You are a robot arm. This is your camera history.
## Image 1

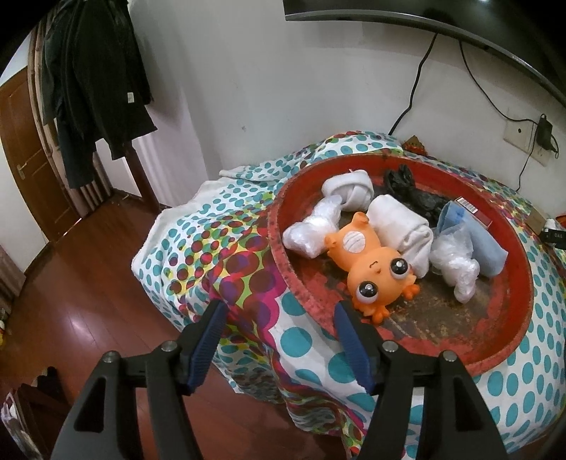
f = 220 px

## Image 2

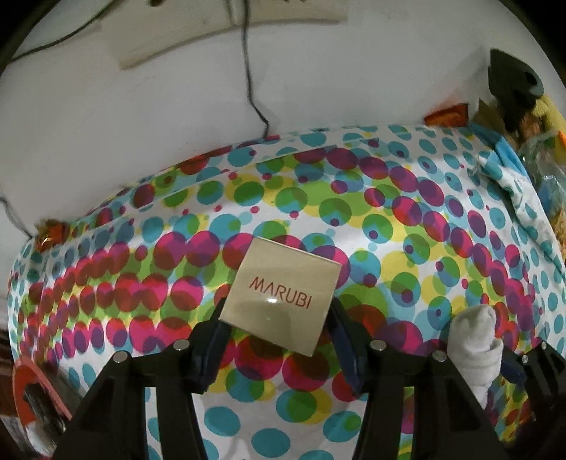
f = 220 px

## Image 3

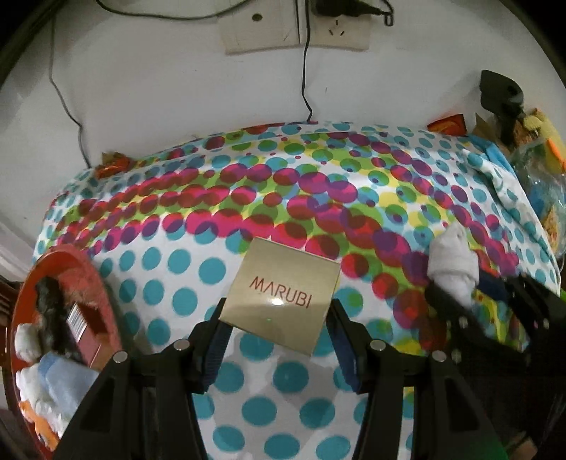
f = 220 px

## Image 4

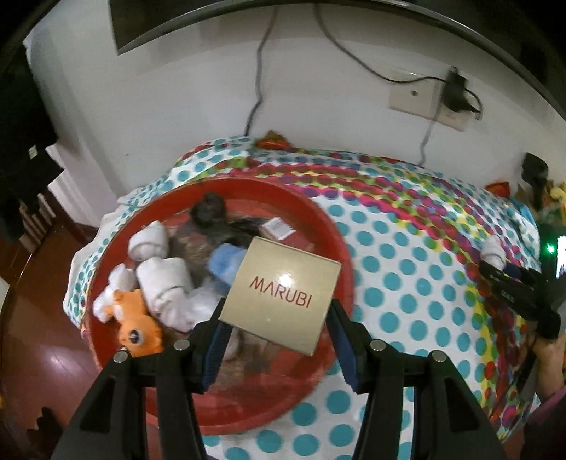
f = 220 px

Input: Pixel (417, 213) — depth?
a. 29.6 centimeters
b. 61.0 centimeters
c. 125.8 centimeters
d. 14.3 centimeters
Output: a
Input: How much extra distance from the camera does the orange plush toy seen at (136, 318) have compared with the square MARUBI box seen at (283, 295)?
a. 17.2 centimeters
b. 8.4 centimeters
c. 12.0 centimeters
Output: b
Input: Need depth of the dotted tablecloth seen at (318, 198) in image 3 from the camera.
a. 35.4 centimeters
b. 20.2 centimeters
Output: b
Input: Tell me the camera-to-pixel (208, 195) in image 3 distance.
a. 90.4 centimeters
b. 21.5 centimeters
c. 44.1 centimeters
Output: b
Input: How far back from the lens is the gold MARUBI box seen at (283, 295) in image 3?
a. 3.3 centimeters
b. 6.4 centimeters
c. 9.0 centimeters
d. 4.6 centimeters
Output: c
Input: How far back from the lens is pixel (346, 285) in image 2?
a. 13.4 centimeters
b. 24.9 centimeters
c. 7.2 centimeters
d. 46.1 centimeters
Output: a
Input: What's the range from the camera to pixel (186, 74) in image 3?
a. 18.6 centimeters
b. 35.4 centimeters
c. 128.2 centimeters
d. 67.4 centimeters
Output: a
